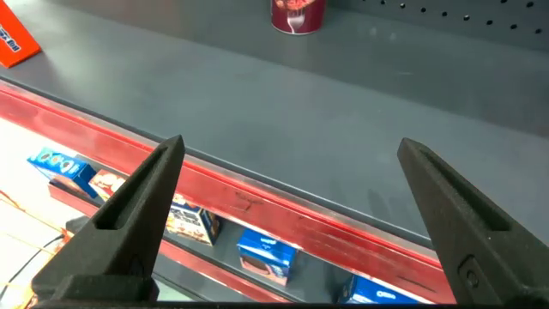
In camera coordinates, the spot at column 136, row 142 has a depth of 25.5 cm.
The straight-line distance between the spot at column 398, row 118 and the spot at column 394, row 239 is 12.7 cm.
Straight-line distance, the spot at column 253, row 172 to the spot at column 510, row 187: 22.3 cm.
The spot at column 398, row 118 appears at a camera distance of 28.1 cm.
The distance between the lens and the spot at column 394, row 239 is 21.4 cm.
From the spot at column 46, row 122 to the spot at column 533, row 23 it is 54.8 cm.
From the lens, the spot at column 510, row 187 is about 24.0 cm away.
